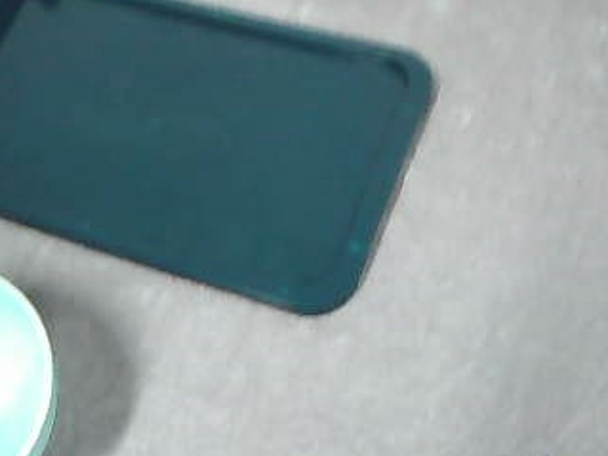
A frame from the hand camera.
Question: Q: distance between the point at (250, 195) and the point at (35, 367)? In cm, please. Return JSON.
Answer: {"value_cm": 13.8}

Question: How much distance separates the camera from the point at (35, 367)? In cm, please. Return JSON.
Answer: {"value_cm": 39.9}

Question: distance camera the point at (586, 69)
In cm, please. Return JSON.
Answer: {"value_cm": 47.4}

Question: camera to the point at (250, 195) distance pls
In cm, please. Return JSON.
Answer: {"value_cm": 44.1}

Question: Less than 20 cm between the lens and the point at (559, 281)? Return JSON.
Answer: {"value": false}

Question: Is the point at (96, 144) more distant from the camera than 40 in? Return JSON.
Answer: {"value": false}

